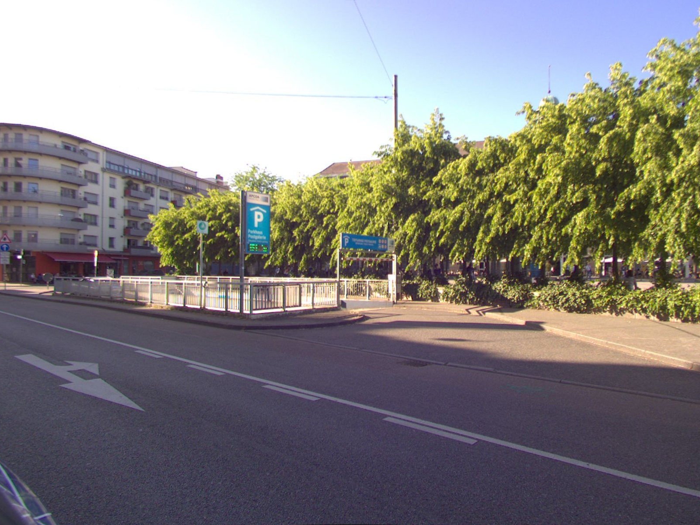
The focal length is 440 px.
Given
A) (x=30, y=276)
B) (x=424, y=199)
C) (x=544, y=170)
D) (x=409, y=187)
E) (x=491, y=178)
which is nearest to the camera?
(x=544, y=170)

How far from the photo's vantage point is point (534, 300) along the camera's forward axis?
1561cm

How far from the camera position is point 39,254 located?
52921 millimetres

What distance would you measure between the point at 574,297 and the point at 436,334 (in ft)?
19.5

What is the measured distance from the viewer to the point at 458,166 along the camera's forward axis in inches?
710

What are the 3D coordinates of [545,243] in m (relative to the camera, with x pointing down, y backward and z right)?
(-0.61, -14.80, 6.66)

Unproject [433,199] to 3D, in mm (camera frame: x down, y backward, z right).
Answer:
(-2548, -18241, 3525)

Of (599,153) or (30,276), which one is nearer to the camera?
(599,153)

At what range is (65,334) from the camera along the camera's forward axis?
10.6 m

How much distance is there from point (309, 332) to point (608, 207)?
9506 millimetres

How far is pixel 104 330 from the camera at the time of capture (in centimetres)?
1179

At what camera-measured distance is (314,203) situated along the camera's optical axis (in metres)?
28.3

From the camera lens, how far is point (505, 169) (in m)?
15.8

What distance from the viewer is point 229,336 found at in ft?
35.6

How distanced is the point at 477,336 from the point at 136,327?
31.0ft

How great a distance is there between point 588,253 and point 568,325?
3621 millimetres

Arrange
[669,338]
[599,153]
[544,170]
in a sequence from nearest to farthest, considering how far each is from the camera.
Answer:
[669,338] < [599,153] < [544,170]

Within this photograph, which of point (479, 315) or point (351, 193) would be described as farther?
point (351, 193)

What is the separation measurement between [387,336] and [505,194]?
26.5 feet

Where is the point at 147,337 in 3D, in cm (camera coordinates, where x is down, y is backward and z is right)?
(172, -1032, -477)

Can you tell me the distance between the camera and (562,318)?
42.3 feet

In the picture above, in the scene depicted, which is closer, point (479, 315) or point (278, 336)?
point (278, 336)

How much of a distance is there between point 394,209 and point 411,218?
4.98ft
